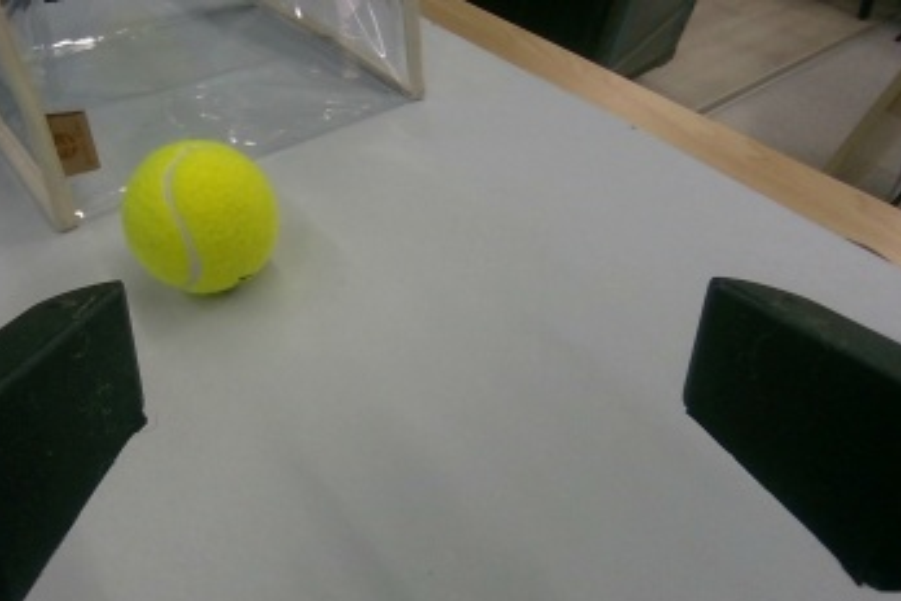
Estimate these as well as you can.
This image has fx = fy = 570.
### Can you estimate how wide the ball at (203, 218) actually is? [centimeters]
6.2 centimeters.

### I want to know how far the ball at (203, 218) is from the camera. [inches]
8.6 inches.

